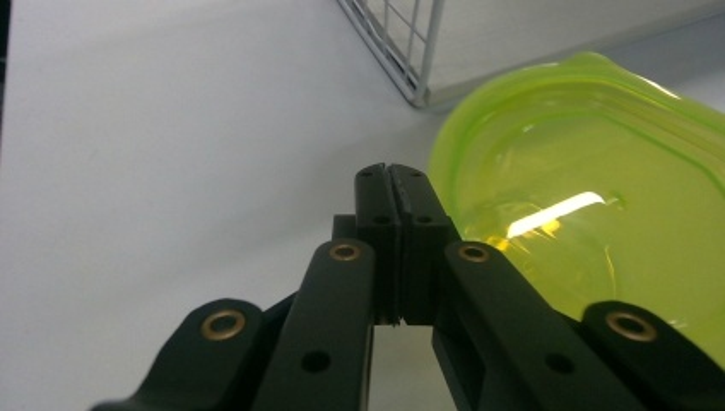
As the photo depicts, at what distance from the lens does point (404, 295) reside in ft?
0.29

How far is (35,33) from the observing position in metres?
0.22

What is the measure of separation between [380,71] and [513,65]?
7.3 cm

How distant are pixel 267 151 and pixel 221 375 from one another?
0.14 metres

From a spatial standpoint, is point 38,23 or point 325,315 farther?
point 38,23

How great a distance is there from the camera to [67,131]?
186mm

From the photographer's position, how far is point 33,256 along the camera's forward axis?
0.15 metres

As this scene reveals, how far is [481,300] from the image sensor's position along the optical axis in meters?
0.06

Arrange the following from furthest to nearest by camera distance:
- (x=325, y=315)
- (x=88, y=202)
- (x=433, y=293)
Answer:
1. (x=88, y=202)
2. (x=433, y=293)
3. (x=325, y=315)

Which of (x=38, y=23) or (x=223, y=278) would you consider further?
(x=38, y=23)

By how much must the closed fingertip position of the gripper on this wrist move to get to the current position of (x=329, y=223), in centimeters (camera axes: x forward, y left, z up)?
(5.2, 2.5, -0.2)

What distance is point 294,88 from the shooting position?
20.6cm

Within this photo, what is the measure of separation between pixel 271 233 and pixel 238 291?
27mm

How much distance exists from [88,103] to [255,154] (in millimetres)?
100

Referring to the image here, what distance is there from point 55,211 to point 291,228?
10.6 centimetres

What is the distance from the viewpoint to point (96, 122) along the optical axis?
0.621 ft

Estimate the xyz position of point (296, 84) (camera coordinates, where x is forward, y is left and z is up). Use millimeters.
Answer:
(207, 36, 67)

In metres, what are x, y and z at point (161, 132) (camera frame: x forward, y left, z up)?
(0.187, 0.101, 0.037)

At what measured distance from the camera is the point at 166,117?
0.19 meters

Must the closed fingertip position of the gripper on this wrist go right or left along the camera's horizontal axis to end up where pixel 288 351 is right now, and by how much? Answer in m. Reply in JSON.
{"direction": "left", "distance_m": 0.021}

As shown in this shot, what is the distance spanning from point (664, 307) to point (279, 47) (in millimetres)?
230

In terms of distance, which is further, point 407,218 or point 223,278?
point 223,278

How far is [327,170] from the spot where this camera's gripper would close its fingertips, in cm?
7.3

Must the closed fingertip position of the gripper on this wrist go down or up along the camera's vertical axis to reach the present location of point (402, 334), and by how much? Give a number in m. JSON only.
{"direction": "down", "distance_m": 0.043}

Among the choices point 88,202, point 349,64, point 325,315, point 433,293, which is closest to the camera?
point 325,315

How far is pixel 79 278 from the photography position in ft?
0.48

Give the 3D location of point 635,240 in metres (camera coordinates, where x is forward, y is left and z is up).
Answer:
(0.161, -0.121, -0.016)
